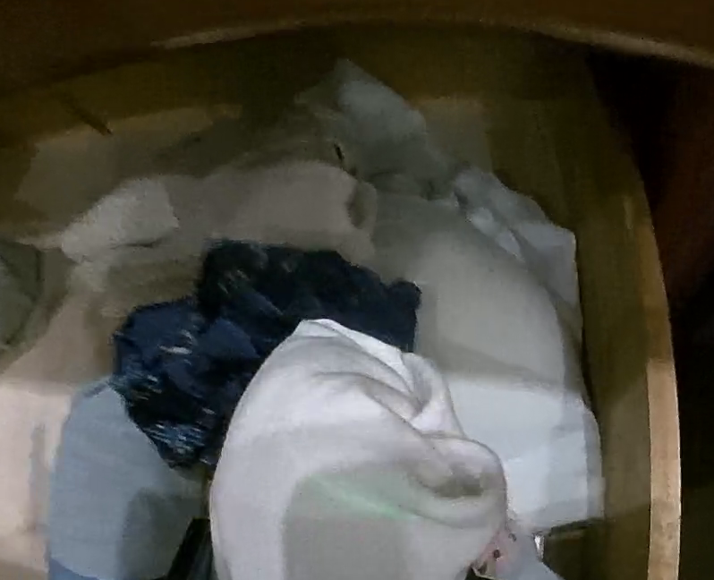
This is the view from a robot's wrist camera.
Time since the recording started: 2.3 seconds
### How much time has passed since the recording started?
2.3 seconds have passed since the recording started.

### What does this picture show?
It shows an open wooden drawer holding a jumble of white, grey, blue and navy fabric items.

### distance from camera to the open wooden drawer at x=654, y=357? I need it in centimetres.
14.7

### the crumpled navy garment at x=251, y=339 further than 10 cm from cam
yes

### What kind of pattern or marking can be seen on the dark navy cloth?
It has small, lighter flecks scattered over the dark blue.

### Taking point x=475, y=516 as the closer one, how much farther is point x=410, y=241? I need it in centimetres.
12.1

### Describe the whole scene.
A wooden drawer is open, and loosely piled cloth items lie inside it. A bunched white cloth is in the foreground, with a crumpled dark navy one just behind it and paler fabric around them. The lighting is dim, and the area beyond the drawer's right side is dark.

